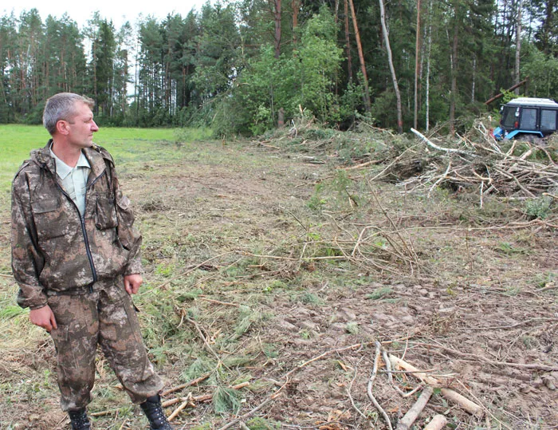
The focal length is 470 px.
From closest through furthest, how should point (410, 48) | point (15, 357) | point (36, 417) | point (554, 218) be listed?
1. point (36, 417)
2. point (15, 357)
3. point (554, 218)
4. point (410, 48)

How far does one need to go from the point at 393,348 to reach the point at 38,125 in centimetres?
4720

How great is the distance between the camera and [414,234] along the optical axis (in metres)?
6.16

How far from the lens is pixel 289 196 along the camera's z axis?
895cm

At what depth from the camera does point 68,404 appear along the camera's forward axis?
7.38ft

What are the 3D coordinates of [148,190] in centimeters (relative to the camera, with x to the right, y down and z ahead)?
(-253, -48, 912)

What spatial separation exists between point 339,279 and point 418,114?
1167 inches

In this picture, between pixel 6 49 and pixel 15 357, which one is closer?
pixel 15 357

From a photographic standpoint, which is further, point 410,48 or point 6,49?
point 6,49

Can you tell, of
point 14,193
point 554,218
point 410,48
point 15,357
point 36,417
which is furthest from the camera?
point 410,48

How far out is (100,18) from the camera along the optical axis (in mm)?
57906

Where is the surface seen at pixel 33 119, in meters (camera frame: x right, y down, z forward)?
(-24.24, -9.43, 46.34)

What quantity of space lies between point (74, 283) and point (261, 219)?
4827mm

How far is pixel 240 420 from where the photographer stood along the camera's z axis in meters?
2.49

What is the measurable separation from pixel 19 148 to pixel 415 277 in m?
18.6

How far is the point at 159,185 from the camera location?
379 inches

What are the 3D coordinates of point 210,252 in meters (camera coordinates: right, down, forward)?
(-0.77, 0.42, 5.29)

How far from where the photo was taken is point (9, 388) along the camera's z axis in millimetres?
2807

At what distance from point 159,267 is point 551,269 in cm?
407

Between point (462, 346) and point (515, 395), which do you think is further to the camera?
point (462, 346)

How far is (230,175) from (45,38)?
52110 millimetres

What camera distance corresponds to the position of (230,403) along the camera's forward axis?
268cm

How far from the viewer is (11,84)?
53.2 meters
